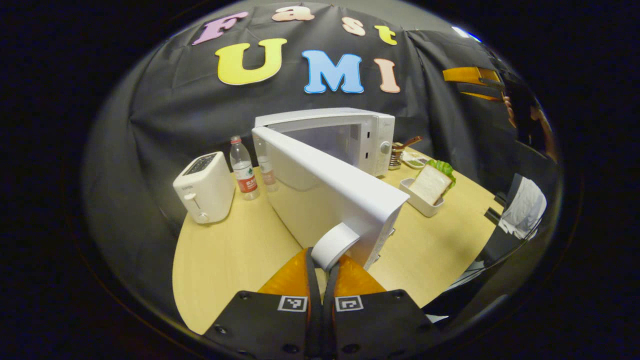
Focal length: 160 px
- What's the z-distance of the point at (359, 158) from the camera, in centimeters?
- 55.7 cm
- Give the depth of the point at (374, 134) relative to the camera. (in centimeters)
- 49.0 cm
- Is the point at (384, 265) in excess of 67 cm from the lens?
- no
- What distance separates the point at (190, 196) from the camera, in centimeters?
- 33.2 cm
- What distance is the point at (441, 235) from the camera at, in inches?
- 13.2 in
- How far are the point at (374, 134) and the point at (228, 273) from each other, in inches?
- 24.3 in
